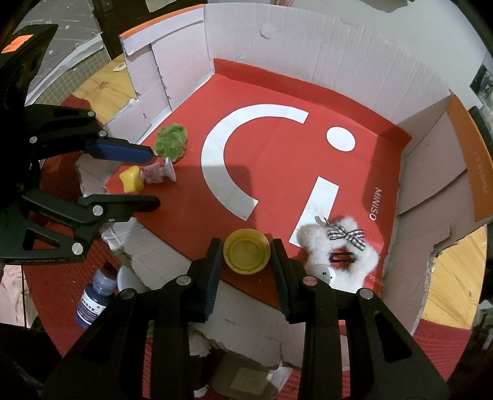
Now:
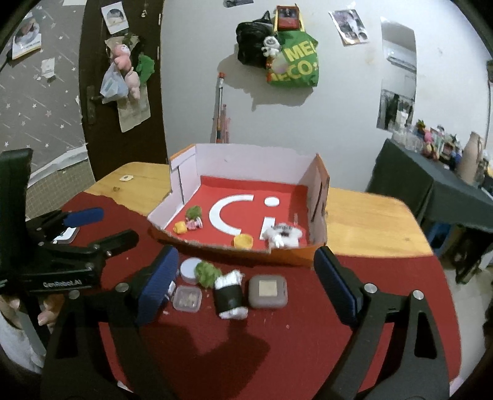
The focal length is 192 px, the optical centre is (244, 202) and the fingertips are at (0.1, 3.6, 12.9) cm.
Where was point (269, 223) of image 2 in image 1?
[322, 202]
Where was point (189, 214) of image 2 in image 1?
[157, 146]
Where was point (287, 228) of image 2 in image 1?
[353, 241]
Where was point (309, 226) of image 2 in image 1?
[392, 231]
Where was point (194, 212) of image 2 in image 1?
[166, 141]
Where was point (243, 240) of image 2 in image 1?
[245, 254]
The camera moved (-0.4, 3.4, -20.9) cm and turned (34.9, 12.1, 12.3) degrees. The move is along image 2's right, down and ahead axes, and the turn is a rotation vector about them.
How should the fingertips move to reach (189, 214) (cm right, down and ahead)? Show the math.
In image 1: (157, 146)
Lens distortion: significant, but it mostly cancels in the depth
Corrected for the turn = (157, 146) rotated by (-34.9, -12.1, -12.3) degrees = (97, 296)
Parallax in x = 97 - 189 = -92 px
Pixels from centre = 97 - 244 = -147 px
Depth = (focal length * move right - pixels from centre * move ahead) / parallax = (192 * (-0.4) - (-147) * (-20.9)) / (-92) = (-76.8 - 3072.3) / (-92) = -3149.1 / (-92) = 34.2 cm
Right of the camera: about -10.0 cm
Down from the camera: about 2.3 cm
From the fingertips = (right, down, depth) - fingertips = (-10.0, 2.3, 34.2) - (0.1, 3.6, 12.9) = (-10.1, -1.3, 21.3) cm
If I closed now, would that point be between the fingertips? no
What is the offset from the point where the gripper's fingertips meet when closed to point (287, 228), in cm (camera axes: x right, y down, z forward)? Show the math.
In image 1: (353, 241)
Lens distortion: significant, but it mostly cancels in the depth
Corrected for the turn = (353, 241) rotated by (-34.9, -12.1, -12.3) degrees = (350, 356)
Parallax in y = 356 - 228 = 128 px
Pixels from centre = 356 - 202 = 154 px
Depth = (focal length * move down - pixels from centre * move ahead) / parallax = (192 * 3.4 - 154 * (-20.9)) / 128 = (652.8 - (-3218.6)) / 128 = 3871.4 / 128 = 30.2 cm
Right of the camera: about 7.0 cm
Down from the camera: about 4.3 cm
From the fingertips = (right, down, depth) - fingertips = (7.0, 4.3, 30.2) - (0.1, 3.6, 12.9) = (6.9, 0.7, 17.3) cm
If I closed now, would that point be between the fingertips? no
